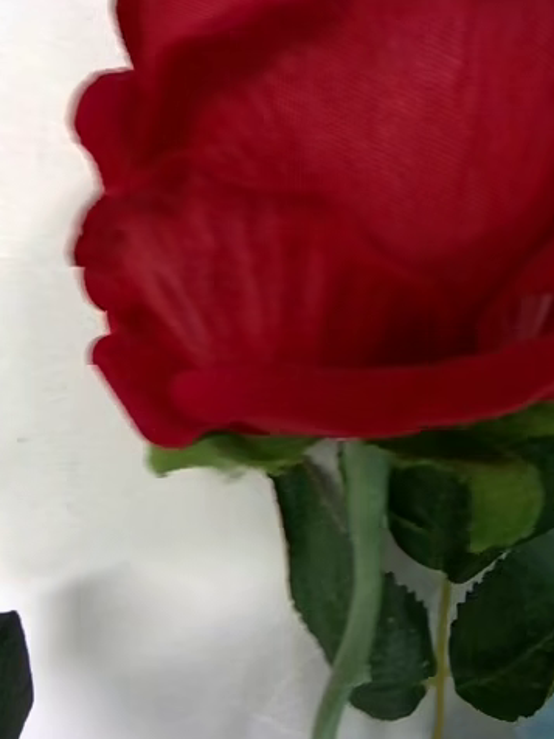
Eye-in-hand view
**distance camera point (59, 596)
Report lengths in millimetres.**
About 128 millimetres.

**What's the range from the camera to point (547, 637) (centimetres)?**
Looks like 10.8 centimetres.

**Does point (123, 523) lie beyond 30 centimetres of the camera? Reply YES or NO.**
NO.

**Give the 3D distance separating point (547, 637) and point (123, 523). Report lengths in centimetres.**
About 8.2 centimetres apart.

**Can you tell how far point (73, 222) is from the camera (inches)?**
4.6 inches.

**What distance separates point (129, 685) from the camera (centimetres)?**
13.3 centimetres, roughly.

